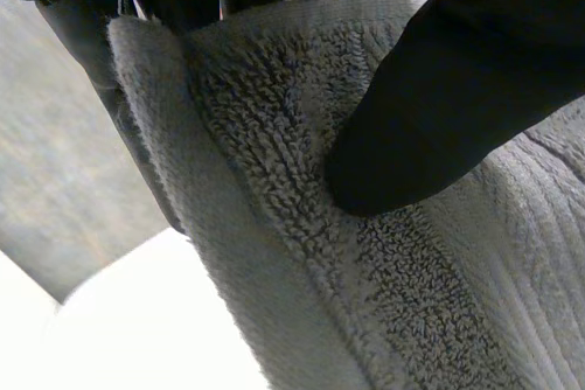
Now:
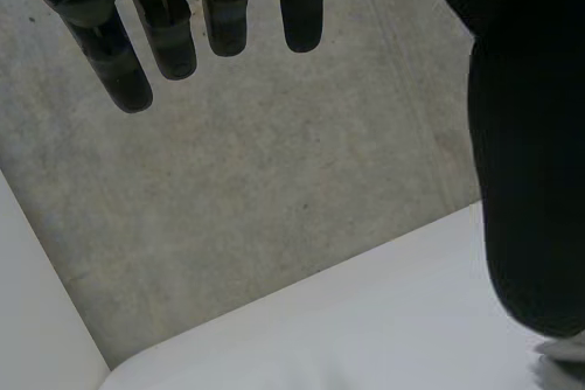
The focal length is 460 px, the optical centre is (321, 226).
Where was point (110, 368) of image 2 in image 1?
[58, 301]
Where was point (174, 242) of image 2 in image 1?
[94, 165]
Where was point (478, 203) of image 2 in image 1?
hidden
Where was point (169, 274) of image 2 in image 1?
[98, 200]
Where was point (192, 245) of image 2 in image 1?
[115, 166]
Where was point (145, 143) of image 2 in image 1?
[29, 56]
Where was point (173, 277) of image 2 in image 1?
[102, 202]
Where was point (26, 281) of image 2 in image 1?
out of view
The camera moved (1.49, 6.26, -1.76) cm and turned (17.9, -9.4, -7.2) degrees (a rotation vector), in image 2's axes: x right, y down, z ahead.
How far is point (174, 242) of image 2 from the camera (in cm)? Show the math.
In image 1: (94, 165)
Lens distortion: small
Corrected for the turn = (94, 165) rotated by (-17.9, 9.4, 7.2) degrees = (182, 287)
Parallax in y = 287 - 242 = 45 px
Pixels from centre = 287 - 226 = 61 px
Depth = (focal length × move down - pixels from centre × move ahead) / parallax = (460 × 6.26 - 61 × (-1.76)) / 45 = (2879.6 - (-107.36)) / 45 = 2986.96 / 45 = 66.4 cm
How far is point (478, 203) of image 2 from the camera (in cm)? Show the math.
In image 1: hidden, so can't triangulate
Depth by eye ≈ 70.0 cm
